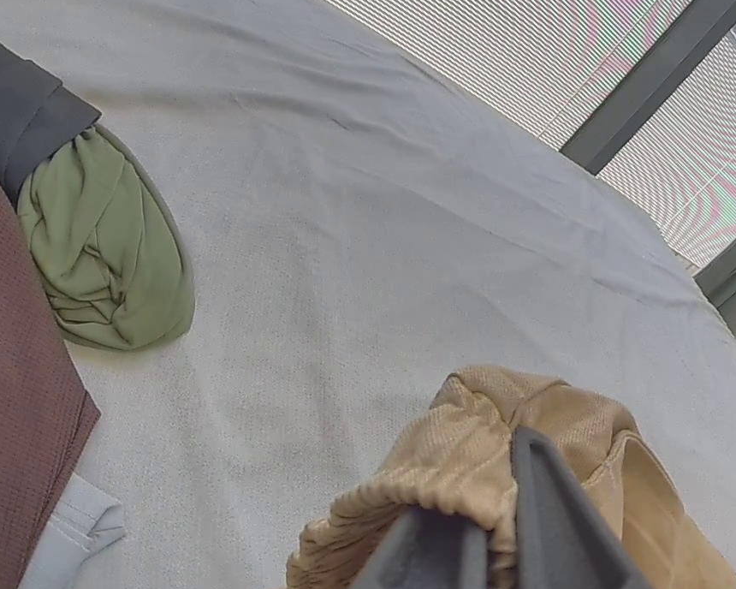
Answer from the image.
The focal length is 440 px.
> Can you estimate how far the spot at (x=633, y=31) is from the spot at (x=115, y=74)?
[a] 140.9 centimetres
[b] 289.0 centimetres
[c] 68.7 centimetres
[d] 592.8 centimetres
a
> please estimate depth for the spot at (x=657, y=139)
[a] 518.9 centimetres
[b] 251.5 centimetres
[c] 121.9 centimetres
c
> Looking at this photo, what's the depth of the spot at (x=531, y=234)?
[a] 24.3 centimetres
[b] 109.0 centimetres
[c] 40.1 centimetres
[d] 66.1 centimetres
d
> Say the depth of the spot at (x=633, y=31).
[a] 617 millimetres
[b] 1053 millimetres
b
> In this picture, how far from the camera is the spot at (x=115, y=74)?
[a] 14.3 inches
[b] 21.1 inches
a
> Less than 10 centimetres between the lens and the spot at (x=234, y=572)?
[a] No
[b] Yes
a
